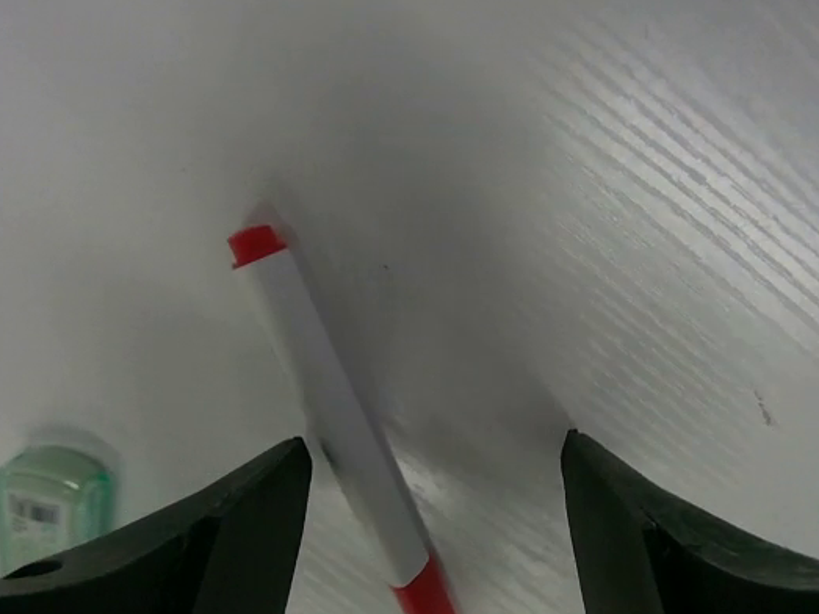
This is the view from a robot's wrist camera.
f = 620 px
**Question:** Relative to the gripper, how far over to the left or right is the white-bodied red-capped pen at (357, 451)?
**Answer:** My estimate is 20 mm left.

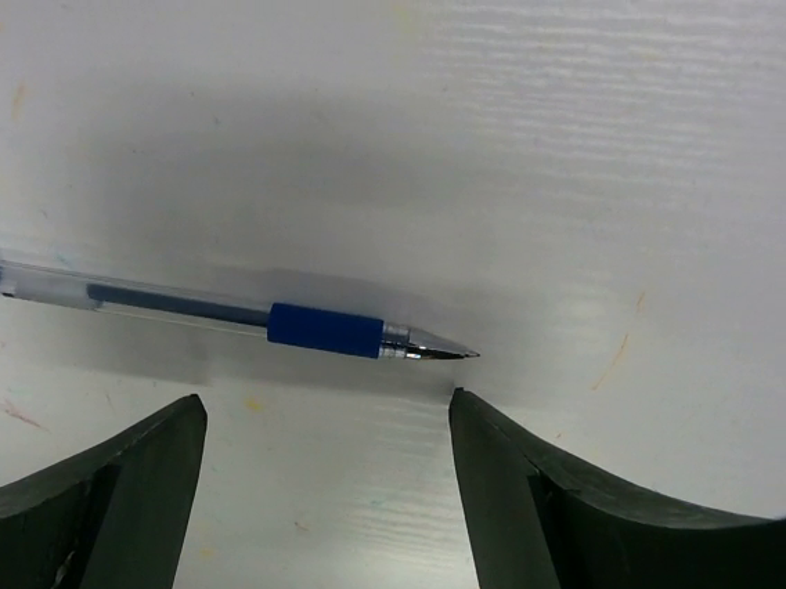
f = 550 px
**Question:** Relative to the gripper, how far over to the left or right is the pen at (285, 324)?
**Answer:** My estimate is 10 mm left.

